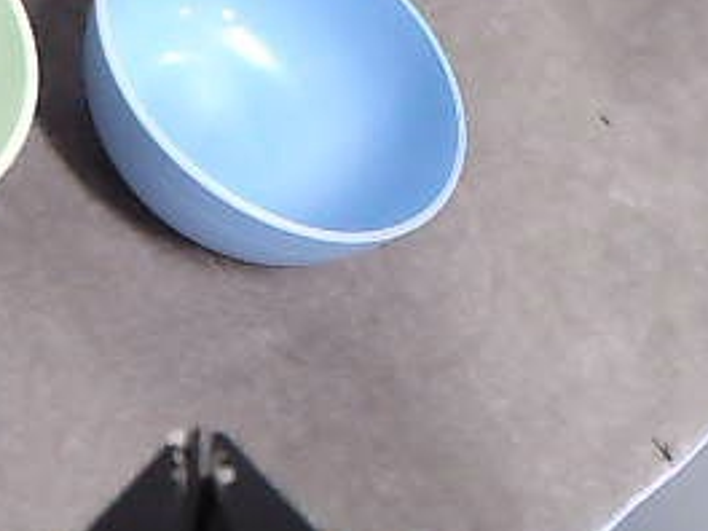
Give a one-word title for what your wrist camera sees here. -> Tableware
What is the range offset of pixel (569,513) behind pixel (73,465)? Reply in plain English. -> About 3.8 inches further away.
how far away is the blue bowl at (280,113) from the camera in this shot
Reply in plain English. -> Around 17.5 inches.
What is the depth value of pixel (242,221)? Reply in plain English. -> 14.0 inches, roughly.
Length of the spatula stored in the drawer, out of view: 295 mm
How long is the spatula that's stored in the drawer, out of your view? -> 295 mm
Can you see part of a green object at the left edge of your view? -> Yes, part of a green object shows at the left edge.
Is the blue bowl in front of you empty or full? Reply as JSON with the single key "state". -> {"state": "empty"}
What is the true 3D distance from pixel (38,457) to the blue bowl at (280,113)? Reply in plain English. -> Around 6.5 inches, point to point.
